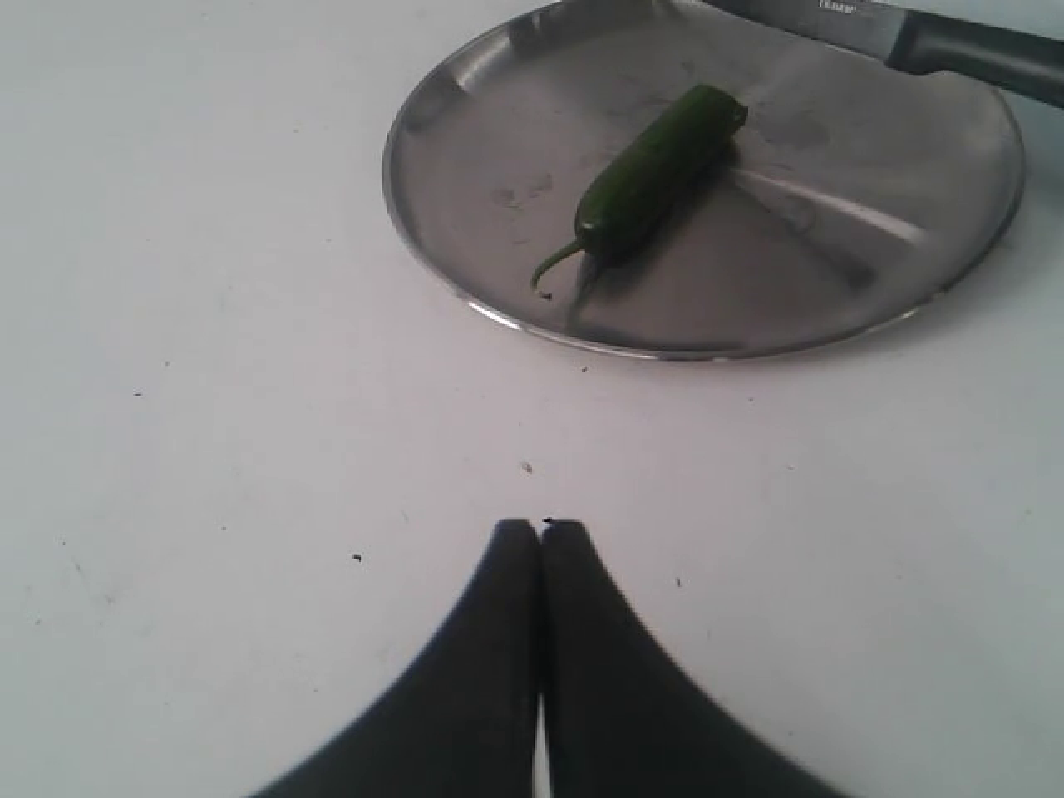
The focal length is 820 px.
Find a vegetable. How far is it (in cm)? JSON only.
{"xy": [634, 192], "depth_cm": 32.1}
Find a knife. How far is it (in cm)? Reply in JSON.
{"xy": [918, 42], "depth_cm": 32.0}
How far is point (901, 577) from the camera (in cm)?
22.9
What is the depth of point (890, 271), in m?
0.307
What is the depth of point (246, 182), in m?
0.398
